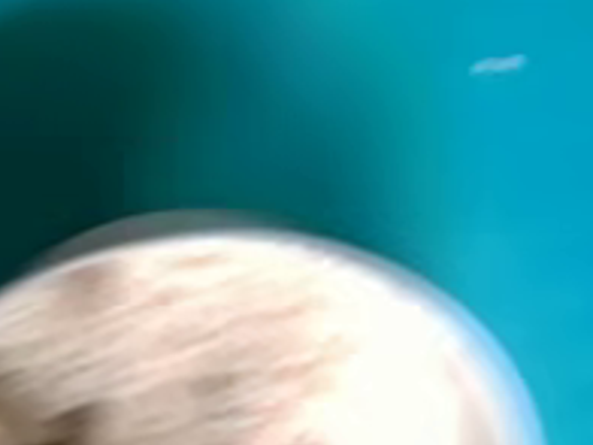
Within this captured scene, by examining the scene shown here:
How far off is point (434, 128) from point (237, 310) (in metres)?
0.057

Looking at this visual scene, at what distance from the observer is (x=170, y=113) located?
0.639 feet

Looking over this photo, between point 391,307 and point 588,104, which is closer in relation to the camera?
point 391,307

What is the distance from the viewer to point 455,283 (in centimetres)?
21.7

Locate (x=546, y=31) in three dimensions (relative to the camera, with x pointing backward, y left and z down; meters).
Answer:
(-0.201, -0.049, -0.038)

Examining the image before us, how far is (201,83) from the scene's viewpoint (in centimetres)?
19.4

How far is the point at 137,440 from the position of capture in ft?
0.615

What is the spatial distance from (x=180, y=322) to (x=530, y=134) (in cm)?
8.3

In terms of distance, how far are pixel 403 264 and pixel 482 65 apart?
45mm

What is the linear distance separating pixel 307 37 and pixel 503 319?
0.078 meters

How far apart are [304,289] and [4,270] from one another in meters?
0.065

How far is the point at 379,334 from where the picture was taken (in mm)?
183

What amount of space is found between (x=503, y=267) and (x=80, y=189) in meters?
0.092

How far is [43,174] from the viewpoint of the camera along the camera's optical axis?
7.66 inches

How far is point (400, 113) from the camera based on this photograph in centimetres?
20.2

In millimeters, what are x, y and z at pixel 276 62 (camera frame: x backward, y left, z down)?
(-195, 4, -31)

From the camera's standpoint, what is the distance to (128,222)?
0.199m

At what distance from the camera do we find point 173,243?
175 millimetres

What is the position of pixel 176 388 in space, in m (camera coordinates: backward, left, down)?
(-0.186, 0.023, 0.032)
